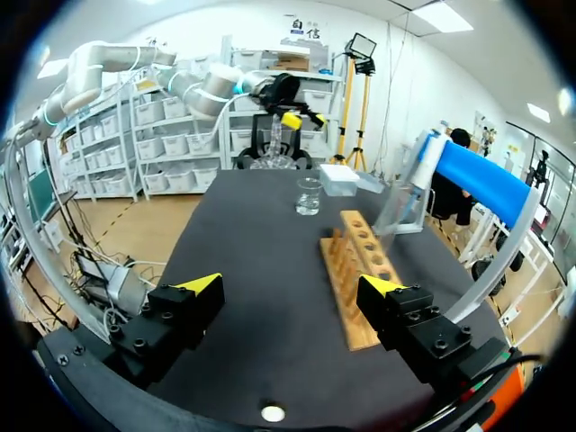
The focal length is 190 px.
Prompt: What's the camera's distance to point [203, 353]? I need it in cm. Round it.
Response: About 19 cm.

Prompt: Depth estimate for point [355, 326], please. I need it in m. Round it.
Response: About 0.23 m.

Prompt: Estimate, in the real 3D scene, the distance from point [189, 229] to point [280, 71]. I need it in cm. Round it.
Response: About 168 cm.

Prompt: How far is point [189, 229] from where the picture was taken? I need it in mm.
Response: About 417 mm.

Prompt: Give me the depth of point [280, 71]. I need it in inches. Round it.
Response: About 56 in.

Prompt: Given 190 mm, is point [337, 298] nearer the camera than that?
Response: No.

